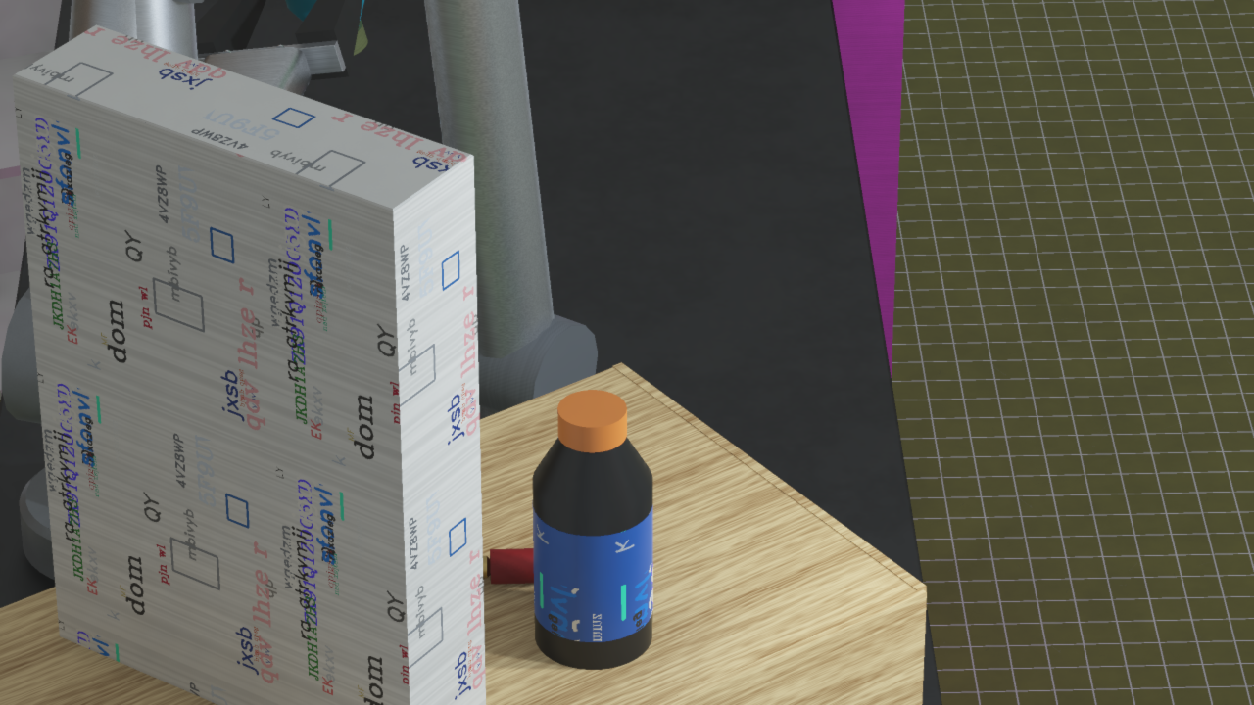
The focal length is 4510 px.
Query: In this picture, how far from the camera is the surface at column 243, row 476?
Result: 189 centimetres
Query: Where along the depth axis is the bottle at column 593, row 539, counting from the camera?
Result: 195 centimetres
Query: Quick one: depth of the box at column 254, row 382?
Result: 186 centimetres
